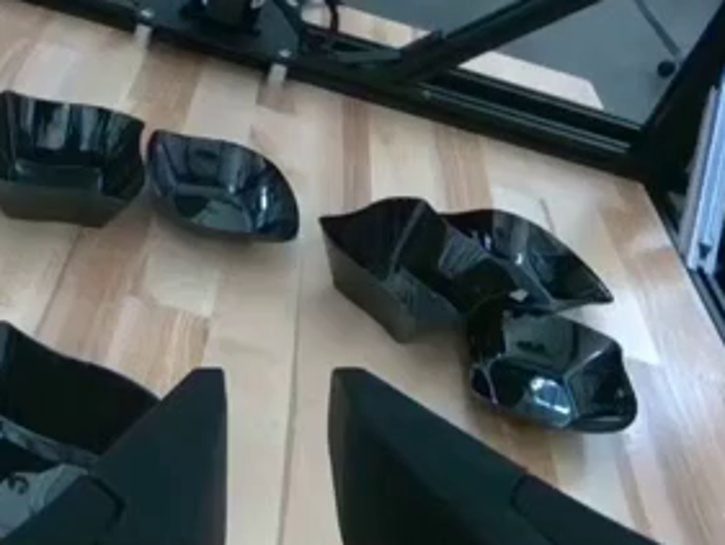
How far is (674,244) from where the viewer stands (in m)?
0.66

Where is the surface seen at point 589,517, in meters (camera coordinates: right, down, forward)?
(0.018, 0.020, 0.071)

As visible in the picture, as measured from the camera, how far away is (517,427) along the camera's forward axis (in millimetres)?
439

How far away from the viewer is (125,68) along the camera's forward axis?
1.928 feet

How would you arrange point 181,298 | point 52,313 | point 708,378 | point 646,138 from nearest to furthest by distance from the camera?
point 52,313, point 181,298, point 708,378, point 646,138

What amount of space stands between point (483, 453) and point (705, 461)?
428mm

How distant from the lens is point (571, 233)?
24.17 inches

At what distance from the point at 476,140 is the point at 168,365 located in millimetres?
377

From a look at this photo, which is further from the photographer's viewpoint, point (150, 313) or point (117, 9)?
point (117, 9)

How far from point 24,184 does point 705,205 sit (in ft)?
1.57

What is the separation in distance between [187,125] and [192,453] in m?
0.50

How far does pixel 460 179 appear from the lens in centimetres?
62.8

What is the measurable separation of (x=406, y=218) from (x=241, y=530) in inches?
8.92

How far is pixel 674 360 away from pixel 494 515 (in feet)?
1.63

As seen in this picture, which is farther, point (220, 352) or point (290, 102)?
point (290, 102)

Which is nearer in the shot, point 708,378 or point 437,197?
point 708,378

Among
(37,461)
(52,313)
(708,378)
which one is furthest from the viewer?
(708,378)

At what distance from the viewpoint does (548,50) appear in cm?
355.0

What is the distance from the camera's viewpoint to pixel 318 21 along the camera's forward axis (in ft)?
2.31

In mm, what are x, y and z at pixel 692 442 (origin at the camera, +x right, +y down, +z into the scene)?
(170, 90, 480)

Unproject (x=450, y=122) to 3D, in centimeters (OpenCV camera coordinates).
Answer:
(6.6, -12.0, 69.0)

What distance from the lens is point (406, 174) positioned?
1.985 ft

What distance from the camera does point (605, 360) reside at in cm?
46.4
